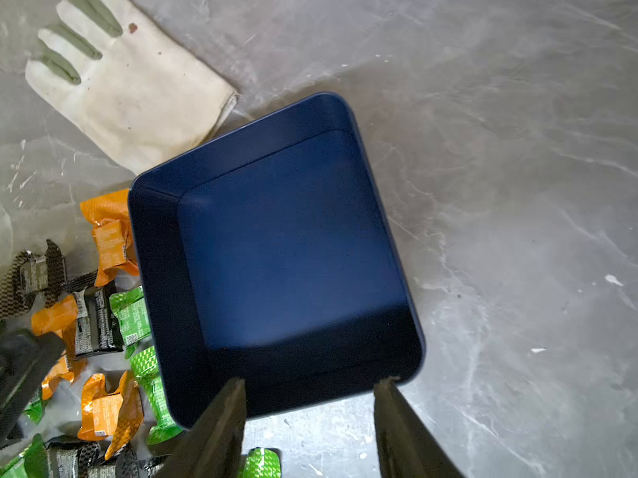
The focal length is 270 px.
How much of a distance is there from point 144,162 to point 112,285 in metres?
0.12

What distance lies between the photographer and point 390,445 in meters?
0.07

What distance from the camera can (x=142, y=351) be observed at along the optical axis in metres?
0.25

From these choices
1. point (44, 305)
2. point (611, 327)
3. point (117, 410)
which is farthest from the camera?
point (44, 305)

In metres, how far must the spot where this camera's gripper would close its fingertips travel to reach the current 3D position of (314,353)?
0.14

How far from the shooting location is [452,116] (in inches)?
9.06

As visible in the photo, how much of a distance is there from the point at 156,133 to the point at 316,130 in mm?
169

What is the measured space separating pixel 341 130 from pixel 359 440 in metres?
0.24

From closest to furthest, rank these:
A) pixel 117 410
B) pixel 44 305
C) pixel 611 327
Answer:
pixel 611 327
pixel 117 410
pixel 44 305

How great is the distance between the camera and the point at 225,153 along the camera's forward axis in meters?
0.23

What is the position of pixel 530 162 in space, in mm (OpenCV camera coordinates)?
(161, -55, 219)

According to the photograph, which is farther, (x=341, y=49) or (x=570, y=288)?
(x=341, y=49)

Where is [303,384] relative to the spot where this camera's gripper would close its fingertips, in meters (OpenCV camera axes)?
(-0.007, 0.061, 0.126)

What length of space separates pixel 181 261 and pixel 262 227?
0.284 feet

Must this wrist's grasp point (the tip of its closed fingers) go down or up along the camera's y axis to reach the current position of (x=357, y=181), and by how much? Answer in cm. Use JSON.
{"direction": "up", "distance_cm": 9.7}

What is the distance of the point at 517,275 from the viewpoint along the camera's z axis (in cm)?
21.4

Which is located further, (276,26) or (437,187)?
(276,26)

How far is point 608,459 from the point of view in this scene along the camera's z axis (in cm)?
19.8

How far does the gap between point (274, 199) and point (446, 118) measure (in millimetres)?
158

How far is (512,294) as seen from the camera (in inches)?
8.41

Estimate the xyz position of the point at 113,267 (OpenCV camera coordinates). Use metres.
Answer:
(-0.208, 0.027, 0.257)

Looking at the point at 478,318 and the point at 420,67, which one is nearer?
the point at 478,318

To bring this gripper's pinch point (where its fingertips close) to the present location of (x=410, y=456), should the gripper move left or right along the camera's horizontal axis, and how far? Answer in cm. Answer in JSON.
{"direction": "right", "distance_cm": 2.5}

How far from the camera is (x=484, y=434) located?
0.688 feet

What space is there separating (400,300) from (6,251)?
1.482 ft

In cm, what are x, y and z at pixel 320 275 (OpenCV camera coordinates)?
(0.1, 2.9, 23.4)

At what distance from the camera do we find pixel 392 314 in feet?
0.73
